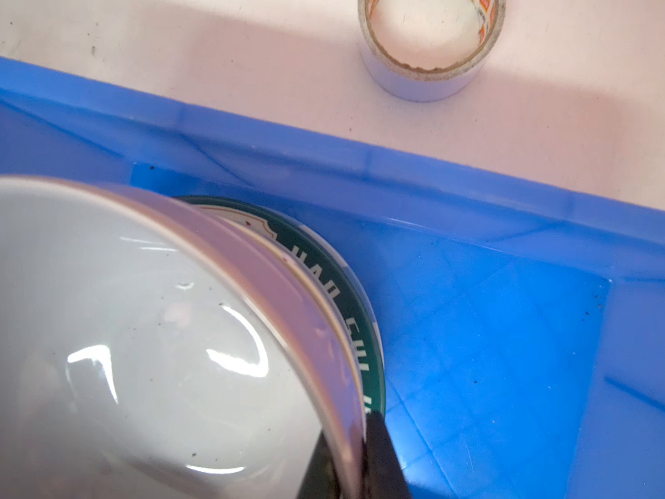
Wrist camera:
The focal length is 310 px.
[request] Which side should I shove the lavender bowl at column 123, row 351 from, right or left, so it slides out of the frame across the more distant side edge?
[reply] Left
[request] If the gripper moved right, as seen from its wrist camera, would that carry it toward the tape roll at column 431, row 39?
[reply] Yes
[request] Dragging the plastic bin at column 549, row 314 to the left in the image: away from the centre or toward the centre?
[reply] Toward the centre
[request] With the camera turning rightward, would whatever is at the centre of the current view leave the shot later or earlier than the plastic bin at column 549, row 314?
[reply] Earlier
